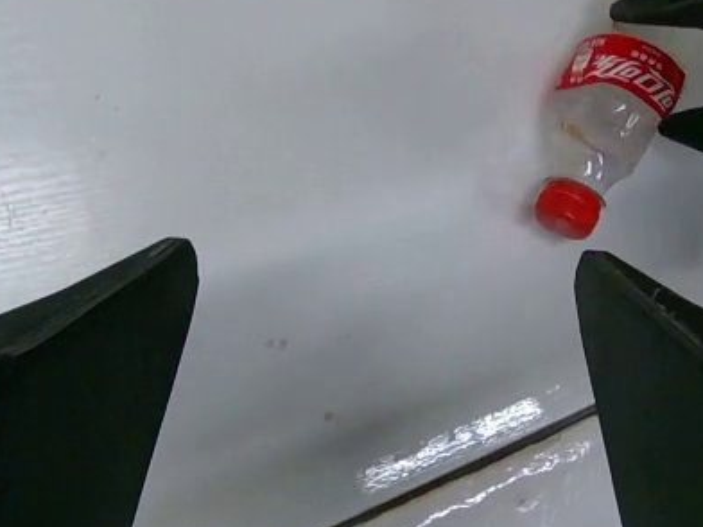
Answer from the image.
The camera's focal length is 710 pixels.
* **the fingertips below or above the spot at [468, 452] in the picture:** above
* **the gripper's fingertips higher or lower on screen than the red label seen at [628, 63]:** lower
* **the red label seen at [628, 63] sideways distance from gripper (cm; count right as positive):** 11
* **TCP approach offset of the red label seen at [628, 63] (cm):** 18
